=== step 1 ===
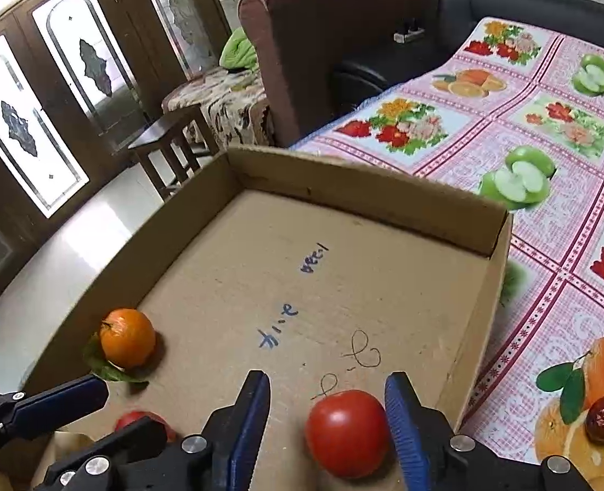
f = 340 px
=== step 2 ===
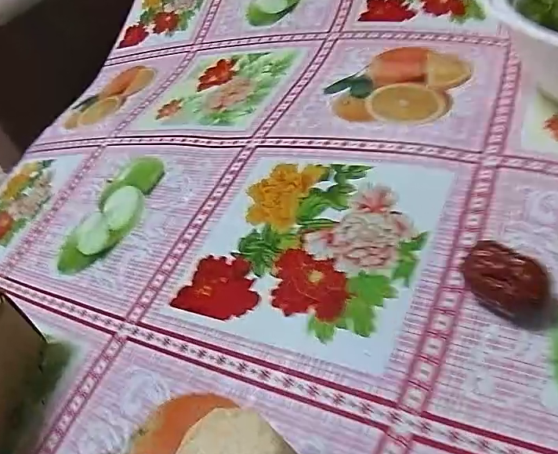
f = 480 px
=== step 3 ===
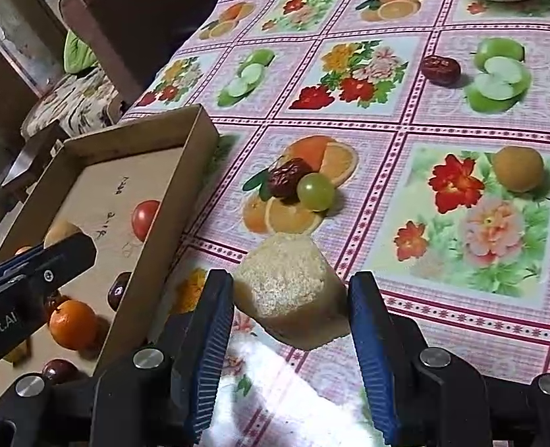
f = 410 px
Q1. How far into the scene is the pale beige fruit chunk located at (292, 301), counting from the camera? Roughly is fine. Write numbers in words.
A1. eleven centimetres

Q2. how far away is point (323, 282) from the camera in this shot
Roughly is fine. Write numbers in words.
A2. twelve centimetres

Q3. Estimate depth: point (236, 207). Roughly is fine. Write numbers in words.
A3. twenty-nine centimetres

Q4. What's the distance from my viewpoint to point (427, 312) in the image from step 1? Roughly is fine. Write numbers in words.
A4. sixteen centimetres

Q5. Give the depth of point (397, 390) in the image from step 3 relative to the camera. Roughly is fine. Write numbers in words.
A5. seven centimetres

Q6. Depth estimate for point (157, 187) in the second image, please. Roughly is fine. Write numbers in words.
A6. twenty-six centimetres

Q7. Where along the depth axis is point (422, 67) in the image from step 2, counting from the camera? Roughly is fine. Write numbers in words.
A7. twenty-seven centimetres

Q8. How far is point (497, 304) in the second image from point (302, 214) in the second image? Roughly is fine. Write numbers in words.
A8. nine centimetres

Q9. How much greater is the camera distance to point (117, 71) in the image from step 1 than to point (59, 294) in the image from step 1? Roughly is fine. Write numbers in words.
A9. fifty centimetres

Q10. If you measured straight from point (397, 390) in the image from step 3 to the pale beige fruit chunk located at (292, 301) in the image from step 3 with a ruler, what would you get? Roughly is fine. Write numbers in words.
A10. five centimetres

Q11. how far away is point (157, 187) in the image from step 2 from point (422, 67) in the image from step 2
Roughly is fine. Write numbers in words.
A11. seventeen centimetres

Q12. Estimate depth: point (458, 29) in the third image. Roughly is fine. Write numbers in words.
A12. twenty-nine centimetres

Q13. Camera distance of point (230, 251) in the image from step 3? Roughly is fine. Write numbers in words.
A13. twenty-seven centimetres

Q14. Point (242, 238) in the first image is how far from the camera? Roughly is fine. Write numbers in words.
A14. twenty-three centimetres

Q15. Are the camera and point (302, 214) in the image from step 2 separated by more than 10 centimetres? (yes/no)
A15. yes

